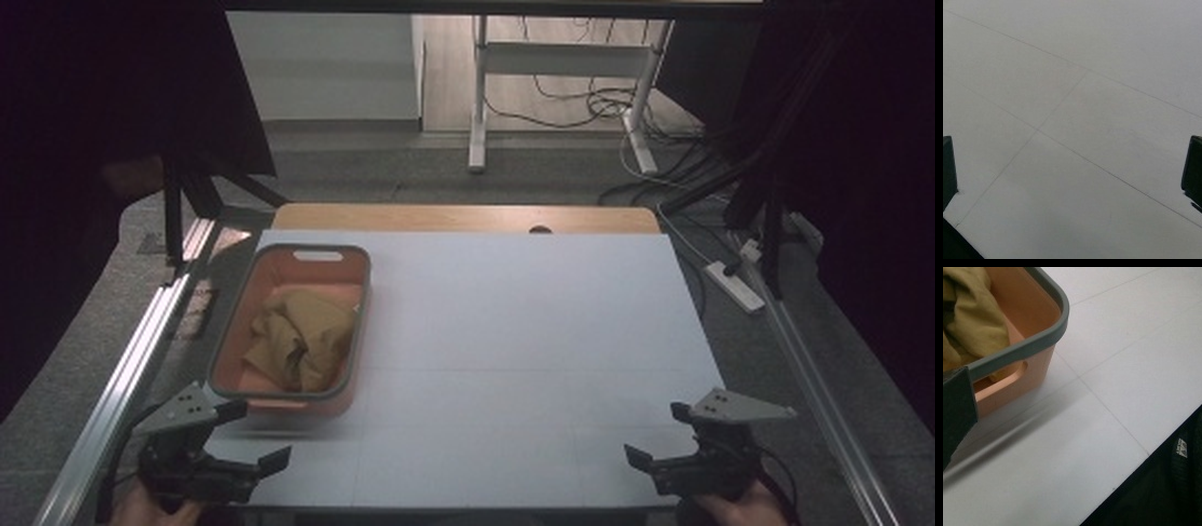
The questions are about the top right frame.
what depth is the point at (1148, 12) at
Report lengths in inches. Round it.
12 inches.
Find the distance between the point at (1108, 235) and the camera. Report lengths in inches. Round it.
7 inches.
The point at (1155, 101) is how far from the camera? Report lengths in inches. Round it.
9 inches.
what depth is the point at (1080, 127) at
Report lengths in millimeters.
225 millimeters.
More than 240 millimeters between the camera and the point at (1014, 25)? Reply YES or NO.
YES.
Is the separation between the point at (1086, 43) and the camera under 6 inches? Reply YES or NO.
NO.
